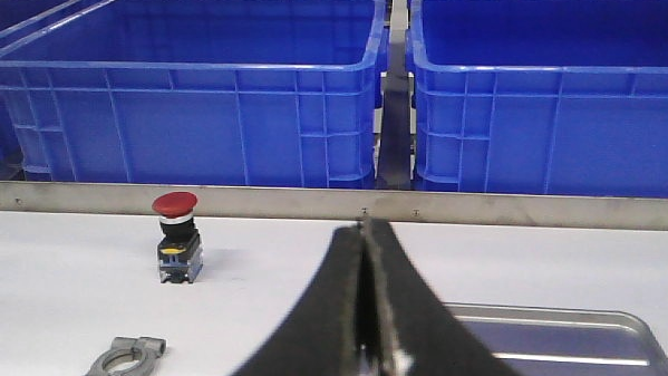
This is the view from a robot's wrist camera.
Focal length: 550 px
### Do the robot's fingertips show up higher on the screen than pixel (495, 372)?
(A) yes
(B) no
A

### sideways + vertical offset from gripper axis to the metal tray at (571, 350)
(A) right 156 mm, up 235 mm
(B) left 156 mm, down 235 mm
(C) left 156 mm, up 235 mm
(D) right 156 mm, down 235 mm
D

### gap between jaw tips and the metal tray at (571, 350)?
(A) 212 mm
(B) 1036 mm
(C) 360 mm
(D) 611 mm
C

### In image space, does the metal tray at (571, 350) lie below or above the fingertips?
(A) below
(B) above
A

